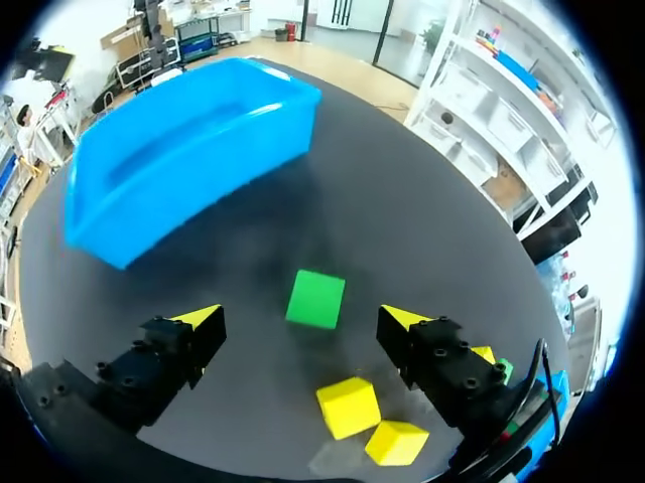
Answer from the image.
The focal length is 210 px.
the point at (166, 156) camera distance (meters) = 0.10
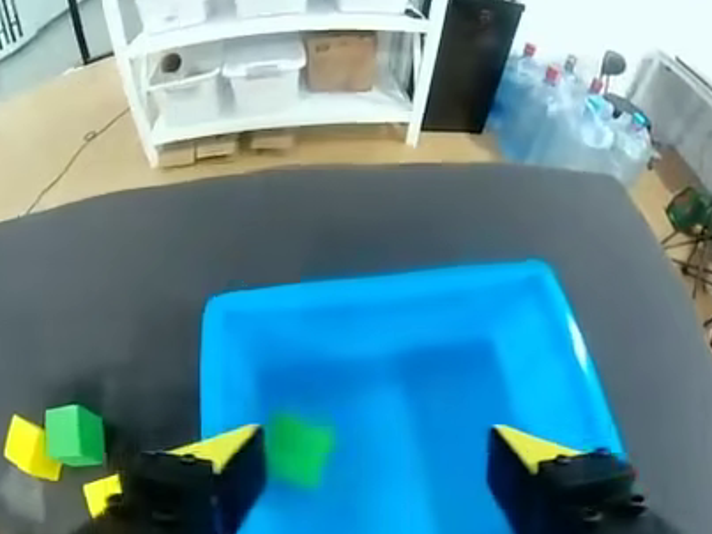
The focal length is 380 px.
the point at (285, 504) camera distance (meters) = 0.16
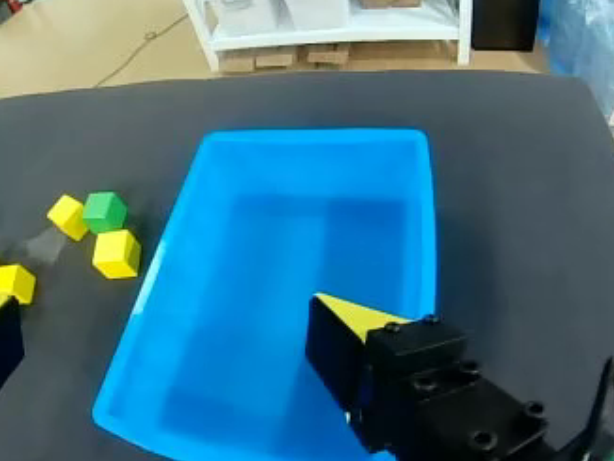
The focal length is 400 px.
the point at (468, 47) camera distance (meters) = 1.38
